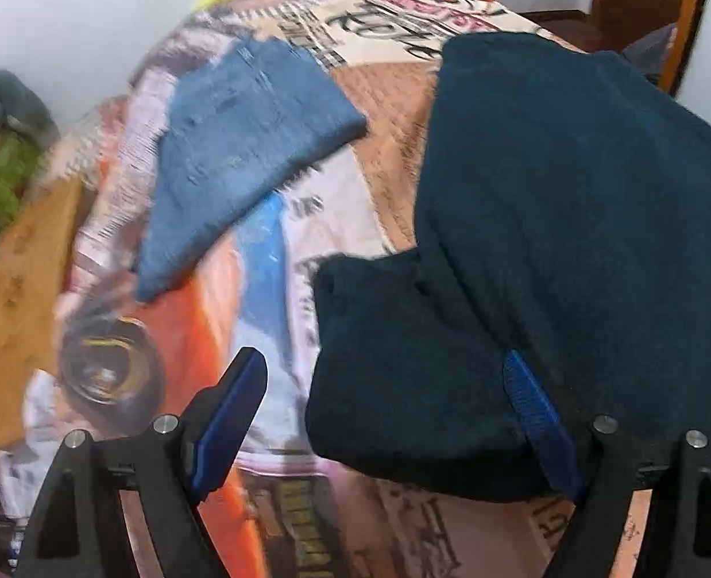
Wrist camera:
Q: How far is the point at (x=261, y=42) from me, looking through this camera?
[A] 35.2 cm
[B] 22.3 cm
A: A
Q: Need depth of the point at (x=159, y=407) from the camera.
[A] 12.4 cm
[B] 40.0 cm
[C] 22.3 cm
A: C
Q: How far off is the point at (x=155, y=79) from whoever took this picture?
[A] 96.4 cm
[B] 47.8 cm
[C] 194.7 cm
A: B
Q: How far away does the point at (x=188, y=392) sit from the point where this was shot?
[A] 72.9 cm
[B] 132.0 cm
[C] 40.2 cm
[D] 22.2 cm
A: D
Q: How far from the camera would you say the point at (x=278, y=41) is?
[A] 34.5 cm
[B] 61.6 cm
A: A
